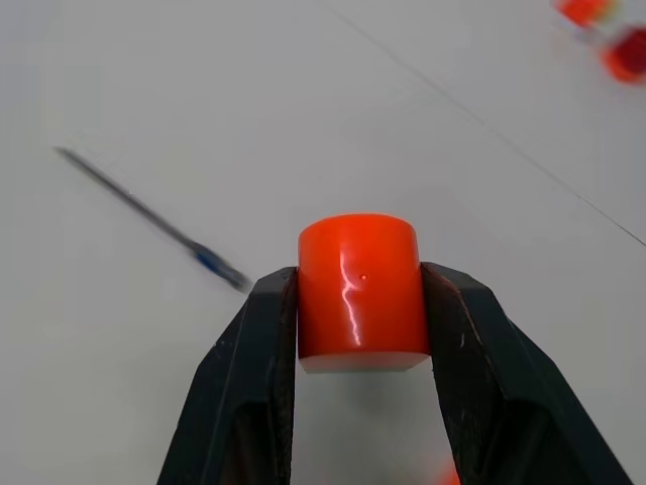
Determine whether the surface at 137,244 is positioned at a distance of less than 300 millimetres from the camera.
yes
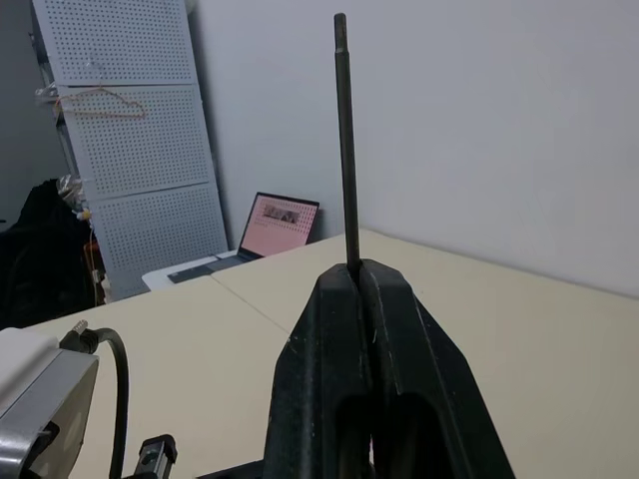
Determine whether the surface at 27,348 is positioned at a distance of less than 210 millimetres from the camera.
yes
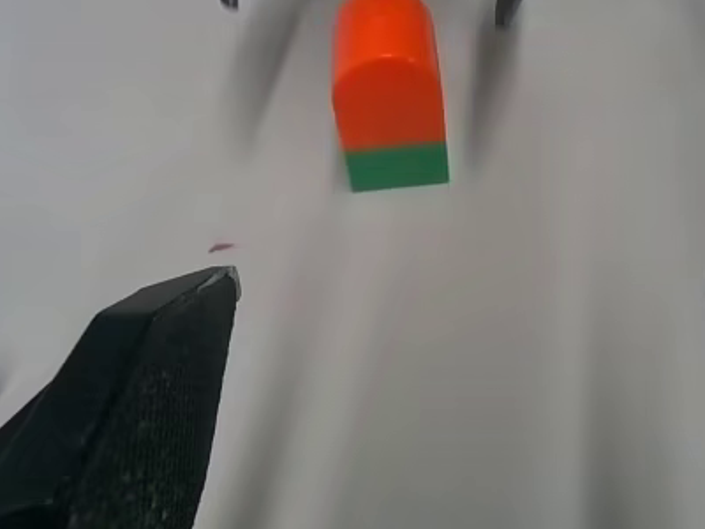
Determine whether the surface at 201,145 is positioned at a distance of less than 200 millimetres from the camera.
no
